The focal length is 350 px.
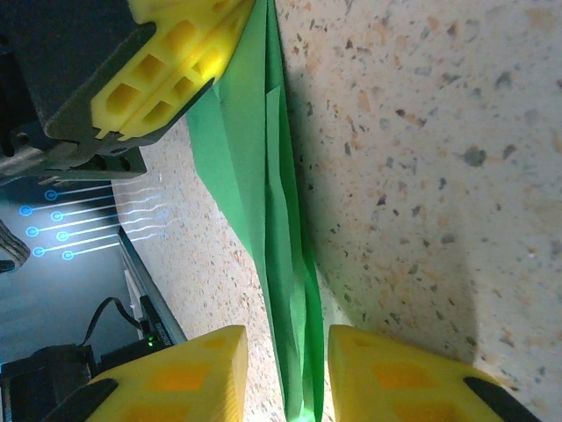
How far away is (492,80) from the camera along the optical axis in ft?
0.174

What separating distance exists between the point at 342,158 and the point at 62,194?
61.8 cm

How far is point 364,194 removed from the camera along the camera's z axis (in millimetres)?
82

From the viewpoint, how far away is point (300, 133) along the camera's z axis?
0.319 ft

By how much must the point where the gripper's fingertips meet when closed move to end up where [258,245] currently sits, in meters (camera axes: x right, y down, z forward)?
(-0.009, -0.025, 0.015)

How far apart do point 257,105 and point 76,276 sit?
0.644m

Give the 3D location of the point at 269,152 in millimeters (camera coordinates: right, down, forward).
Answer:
(-4, -18, 98)

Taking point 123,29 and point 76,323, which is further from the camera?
point 76,323

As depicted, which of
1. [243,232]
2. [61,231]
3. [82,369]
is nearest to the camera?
[243,232]

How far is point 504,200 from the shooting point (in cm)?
5.5

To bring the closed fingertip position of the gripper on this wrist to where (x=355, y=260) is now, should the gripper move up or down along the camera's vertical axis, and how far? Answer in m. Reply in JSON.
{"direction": "up", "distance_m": 0.023}

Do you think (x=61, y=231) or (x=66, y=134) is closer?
(x=66, y=134)

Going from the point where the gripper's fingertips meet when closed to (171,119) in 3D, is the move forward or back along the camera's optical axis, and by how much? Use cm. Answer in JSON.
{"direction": "forward", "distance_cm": 2.9}

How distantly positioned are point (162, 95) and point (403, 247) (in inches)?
3.26

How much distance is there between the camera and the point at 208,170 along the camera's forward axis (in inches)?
6.18

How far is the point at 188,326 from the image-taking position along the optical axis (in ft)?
0.925

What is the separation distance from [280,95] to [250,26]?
0.081 feet

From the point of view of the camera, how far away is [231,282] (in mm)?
171

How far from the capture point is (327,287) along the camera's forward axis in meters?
0.102

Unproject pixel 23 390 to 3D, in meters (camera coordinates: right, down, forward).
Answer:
(-0.230, 0.156, 0.302)

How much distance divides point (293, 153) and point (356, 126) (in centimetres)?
2.7

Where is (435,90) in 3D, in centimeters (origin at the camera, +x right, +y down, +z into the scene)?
(2.7, -2.2, 6.1)

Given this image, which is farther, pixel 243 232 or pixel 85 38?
pixel 243 232

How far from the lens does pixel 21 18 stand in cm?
8.0

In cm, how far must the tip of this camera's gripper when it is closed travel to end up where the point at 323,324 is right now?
2.0

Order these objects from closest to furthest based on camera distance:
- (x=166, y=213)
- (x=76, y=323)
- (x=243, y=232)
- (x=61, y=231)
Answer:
(x=243, y=232), (x=166, y=213), (x=61, y=231), (x=76, y=323)

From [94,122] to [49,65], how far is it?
1.6cm
